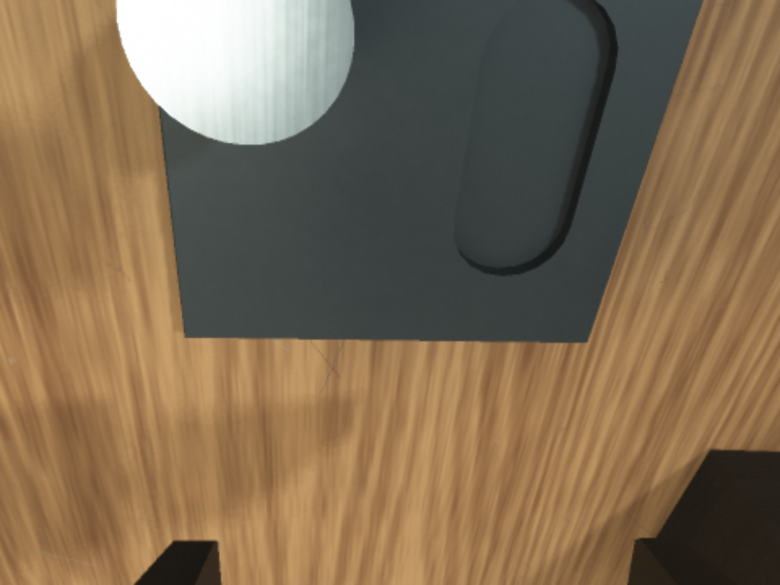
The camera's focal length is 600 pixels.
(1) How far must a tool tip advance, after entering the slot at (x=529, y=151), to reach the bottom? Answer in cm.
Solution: 0.4cm.
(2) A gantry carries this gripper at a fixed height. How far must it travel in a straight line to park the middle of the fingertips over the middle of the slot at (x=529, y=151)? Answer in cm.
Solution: 5.5cm.
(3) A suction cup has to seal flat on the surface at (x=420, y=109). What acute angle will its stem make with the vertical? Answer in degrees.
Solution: 0°.
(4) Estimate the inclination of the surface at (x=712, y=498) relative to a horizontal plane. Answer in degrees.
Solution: 90°.
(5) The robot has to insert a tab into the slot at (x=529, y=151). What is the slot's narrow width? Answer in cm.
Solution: 3.1cm.
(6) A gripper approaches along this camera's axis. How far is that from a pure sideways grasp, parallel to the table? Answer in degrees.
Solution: 57°.
